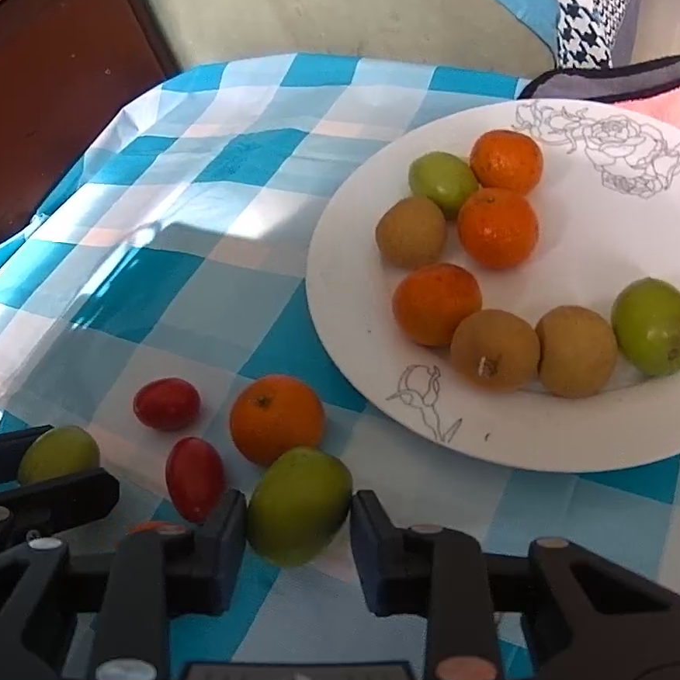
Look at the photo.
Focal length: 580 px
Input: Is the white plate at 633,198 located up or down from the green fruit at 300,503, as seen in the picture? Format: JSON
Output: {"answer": "up"}
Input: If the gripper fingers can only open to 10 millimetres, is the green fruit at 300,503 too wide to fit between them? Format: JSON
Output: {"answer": true}
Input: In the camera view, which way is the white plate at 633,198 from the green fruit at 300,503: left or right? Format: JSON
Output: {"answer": "right"}
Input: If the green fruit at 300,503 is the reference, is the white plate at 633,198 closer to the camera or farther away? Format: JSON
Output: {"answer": "farther"}
